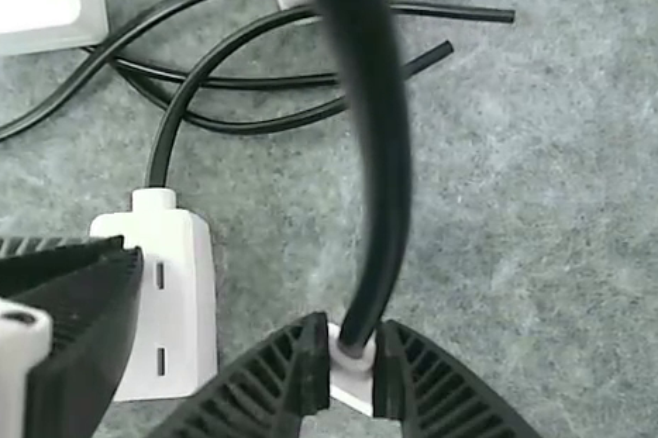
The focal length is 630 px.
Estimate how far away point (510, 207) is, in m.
0.18
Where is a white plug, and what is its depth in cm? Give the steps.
Pixel: (174, 358)
Edges: (143, 189), (175, 396)
Apparent size = sqrt((175 - 143)^2 + (396 - 189)^2) = 209 px
Real size ≈ 5.7 cm
Depth = focal length * real size / apparent size = 630 * 5.7 / 209 = 17.2 cm
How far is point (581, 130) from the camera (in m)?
0.18
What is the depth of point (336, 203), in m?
0.18
